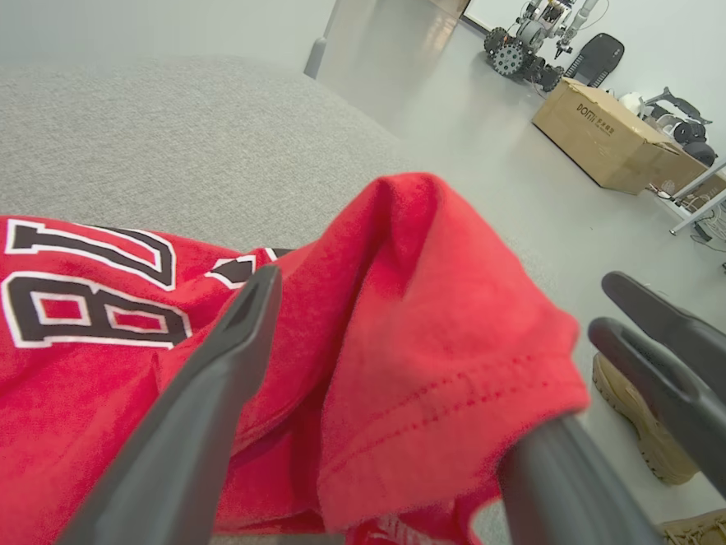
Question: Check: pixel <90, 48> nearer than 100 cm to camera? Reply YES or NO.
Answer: YES

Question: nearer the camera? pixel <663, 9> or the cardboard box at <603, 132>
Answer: cardboard box at <603, 132>

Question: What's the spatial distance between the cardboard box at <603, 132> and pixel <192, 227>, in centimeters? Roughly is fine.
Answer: 219

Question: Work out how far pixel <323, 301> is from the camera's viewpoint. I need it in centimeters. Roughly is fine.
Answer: 12

